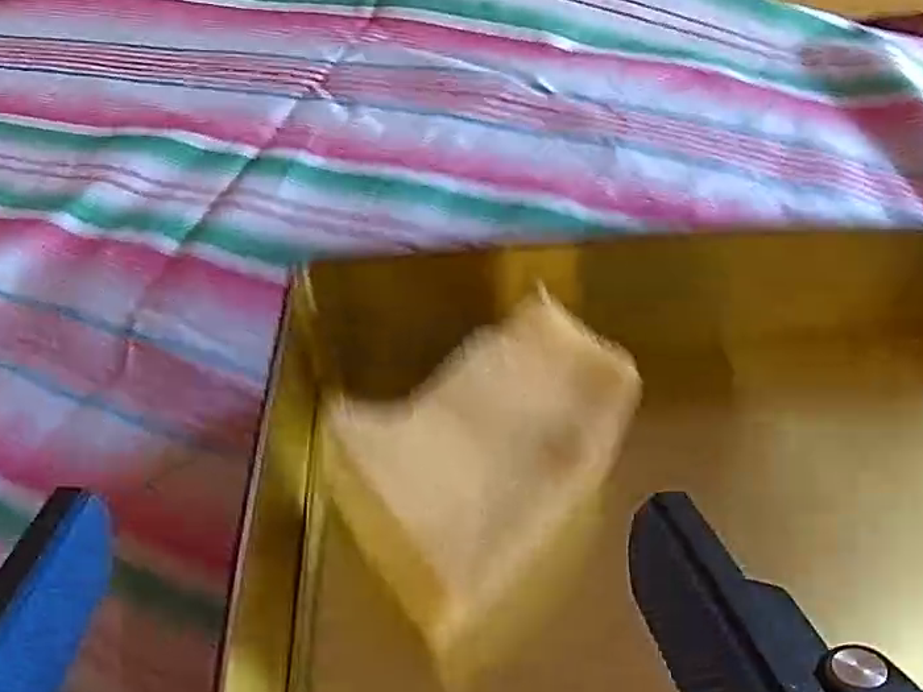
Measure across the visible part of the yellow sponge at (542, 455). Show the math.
True span ≈ 7.9 cm
Opposite edges: (370, 563), (639, 396)
Span in the image = √((639 − 370)² + (563 − 396)²) = 317 px
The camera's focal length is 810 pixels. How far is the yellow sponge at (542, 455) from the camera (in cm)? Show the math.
Distance from the camera = focal length × true span / span in the image = 810 × 7.9 / 317 = 20.2 cm
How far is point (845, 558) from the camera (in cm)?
19.5
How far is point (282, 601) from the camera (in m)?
0.193
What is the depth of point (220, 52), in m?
0.413
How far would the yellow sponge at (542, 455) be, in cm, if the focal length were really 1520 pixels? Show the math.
Distance from the camera = focal length × true span / span in the image = 1520 × 7.9 / 317 = 37.9 cm
